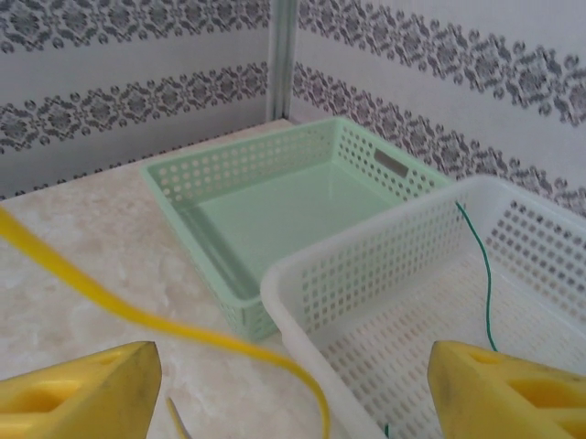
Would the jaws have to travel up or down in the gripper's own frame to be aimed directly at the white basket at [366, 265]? down
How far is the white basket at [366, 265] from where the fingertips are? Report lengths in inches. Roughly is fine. 11
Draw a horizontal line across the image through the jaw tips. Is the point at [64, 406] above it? no
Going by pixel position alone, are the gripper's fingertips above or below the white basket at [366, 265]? below
